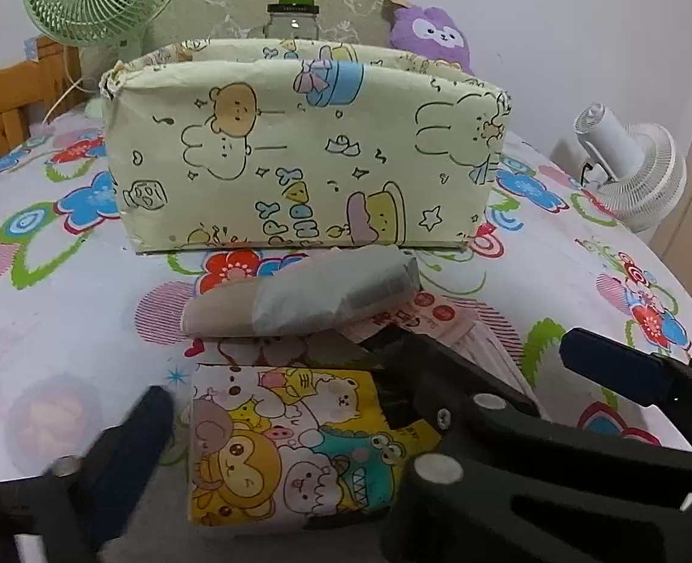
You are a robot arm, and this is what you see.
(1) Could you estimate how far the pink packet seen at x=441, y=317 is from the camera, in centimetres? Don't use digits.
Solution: Fourteen centimetres
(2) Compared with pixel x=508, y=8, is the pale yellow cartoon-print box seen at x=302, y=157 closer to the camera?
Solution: Yes
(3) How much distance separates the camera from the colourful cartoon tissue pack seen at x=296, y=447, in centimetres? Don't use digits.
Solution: Nine centimetres
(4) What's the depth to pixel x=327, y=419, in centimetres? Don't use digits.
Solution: Ten centimetres
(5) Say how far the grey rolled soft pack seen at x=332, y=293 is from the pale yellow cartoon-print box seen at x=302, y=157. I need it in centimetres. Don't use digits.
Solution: Seven centimetres
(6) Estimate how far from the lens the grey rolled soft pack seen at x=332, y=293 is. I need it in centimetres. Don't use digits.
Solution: Thirteen centimetres
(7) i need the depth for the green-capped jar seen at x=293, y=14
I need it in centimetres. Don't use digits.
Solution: Forty centimetres
